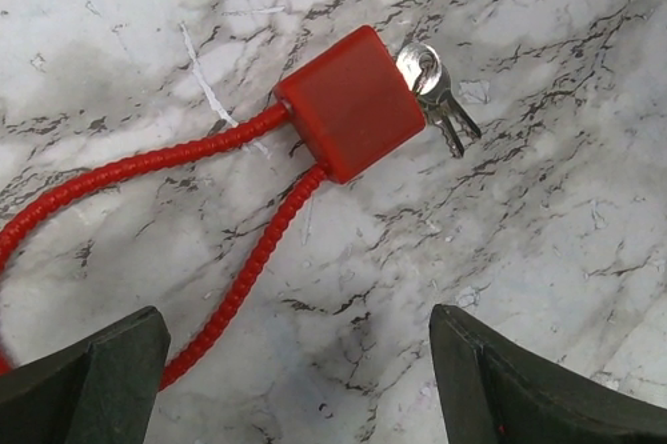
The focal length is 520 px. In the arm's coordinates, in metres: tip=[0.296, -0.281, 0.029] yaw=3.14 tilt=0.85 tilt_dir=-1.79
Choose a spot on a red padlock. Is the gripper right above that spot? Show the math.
Red padlock: pixel (351, 102)
Spot straight below the gripper: (287, 309)
Gap right in the picture: about 0.014 m
Gap up in the picture: about 0.060 m
Picture right, in the arm's axes = (cos(yaw), sin(yaw)) = (cos(3.14), sin(3.14)) = (-1.000, 0.002)
Picture up, in the arm's axes = (-sin(yaw), cos(yaw)) = (-0.002, -1.000)
Move = gap right * picture right + gap up * picture up = 0.014 * (-1.000, 0.002) + 0.060 * (-0.002, -1.000) = (-0.014, -0.060) m
Target = tip + move = (0.296, -0.281) + (-0.014, -0.060) = (0.282, -0.341) m
Length of the move = sqrt((-0.014)^2 + (-0.060)^2) = 0.062 m
Lined up (within 0.02 m)? 0.062 >= 0.02, so no
